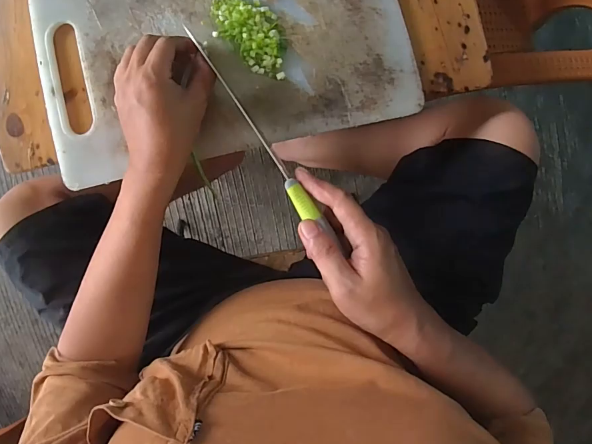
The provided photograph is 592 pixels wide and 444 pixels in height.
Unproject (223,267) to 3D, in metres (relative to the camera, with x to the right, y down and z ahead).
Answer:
(-0.103, 0.065, 0.577)

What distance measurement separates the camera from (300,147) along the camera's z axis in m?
0.724

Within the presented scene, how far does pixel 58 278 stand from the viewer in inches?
17.20

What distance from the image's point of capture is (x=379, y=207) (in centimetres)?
51.2

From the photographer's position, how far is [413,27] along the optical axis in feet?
1.299

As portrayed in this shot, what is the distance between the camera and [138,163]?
346mm

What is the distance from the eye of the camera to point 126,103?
33.3 cm

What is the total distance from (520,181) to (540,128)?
0.767 m

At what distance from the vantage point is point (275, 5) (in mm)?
372

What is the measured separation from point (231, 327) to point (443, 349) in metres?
0.195

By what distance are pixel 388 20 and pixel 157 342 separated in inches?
17.91

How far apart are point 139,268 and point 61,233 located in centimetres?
16.5

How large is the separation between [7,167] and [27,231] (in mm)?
85

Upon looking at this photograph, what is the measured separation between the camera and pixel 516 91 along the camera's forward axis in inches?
38.65

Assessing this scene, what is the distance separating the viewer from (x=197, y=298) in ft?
1.765

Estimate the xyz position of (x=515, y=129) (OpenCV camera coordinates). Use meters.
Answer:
(0.273, -0.104, 0.439)

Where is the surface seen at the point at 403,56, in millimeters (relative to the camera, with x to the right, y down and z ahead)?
(118, -164, 388)

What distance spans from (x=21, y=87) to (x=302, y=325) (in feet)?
1.320
